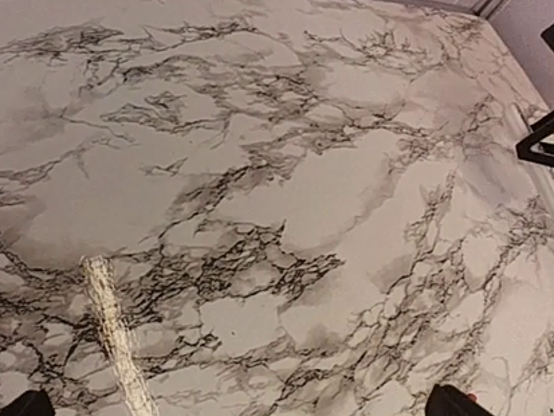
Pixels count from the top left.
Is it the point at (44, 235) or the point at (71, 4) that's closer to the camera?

point at (44, 235)

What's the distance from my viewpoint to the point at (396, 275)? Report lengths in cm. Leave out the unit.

37.4

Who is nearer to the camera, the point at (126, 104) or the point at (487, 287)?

point at (126, 104)

